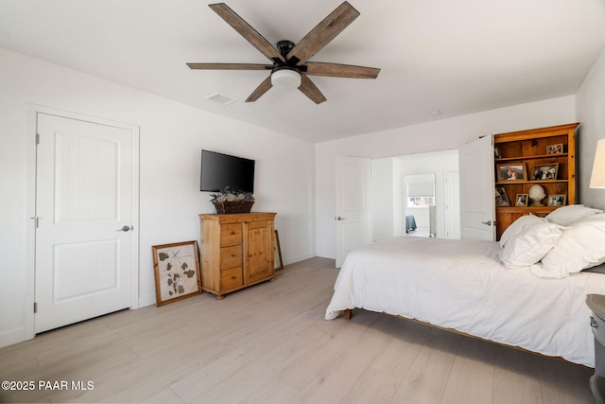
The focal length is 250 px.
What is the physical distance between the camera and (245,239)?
135 inches

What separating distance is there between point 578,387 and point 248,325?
7.91 ft

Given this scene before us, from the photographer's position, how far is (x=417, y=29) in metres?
1.91

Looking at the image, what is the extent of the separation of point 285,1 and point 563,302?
2.60 meters

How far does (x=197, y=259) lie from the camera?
3.33 m

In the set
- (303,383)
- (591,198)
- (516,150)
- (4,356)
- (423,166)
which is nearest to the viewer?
(303,383)

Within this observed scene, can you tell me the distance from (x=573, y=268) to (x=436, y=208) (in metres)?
6.10

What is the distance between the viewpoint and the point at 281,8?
5.53 ft

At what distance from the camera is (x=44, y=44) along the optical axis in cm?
210

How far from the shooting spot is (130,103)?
9.40 feet

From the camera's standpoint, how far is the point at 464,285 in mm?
1875

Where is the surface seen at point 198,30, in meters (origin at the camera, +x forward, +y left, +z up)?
(1.92, 0.79, 1.31)

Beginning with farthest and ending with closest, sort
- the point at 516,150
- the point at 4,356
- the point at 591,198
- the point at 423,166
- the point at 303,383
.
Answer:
the point at 423,166
the point at 516,150
the point at 591,198
the point at 4,356
the point at 303,383

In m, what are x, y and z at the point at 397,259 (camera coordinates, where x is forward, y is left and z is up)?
(2.23, -0.85, -0.51)

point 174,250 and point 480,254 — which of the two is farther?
point 174,250

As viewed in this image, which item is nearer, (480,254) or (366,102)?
(480,254)

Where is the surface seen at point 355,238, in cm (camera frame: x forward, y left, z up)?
(471, -101, -70)

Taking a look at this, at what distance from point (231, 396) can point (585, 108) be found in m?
4.30

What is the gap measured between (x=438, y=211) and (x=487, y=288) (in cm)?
604

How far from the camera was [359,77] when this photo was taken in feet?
6.80

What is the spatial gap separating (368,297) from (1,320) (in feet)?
10.4

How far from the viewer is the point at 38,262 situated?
230 cm

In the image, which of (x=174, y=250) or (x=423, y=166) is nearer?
(x=174, y=250)
